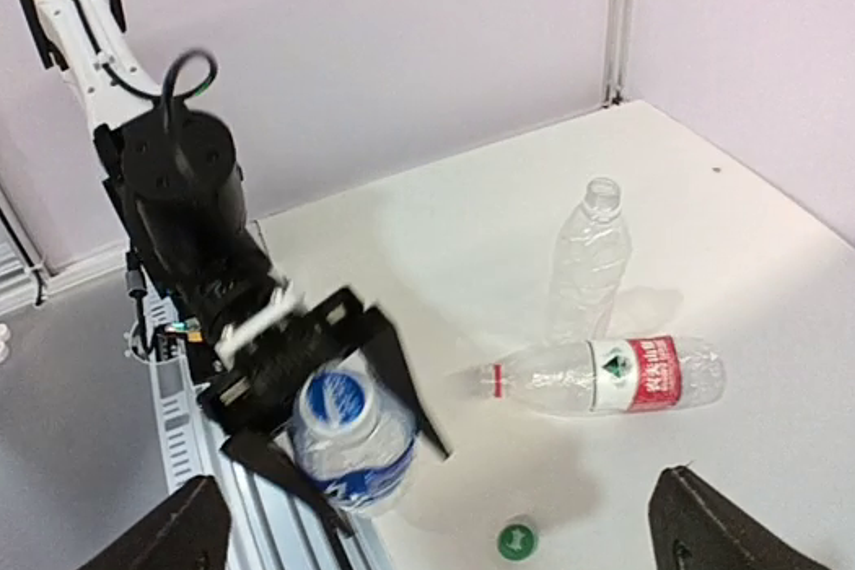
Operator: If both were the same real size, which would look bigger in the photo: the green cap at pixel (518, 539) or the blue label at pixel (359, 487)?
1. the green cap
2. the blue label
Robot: 2
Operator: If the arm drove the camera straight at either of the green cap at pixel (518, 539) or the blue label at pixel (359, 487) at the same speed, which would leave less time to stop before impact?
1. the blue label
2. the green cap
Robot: 1
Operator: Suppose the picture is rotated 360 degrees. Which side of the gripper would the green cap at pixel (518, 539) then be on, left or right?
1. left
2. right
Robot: 2
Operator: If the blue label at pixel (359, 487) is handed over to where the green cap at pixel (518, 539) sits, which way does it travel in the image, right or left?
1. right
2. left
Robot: 1
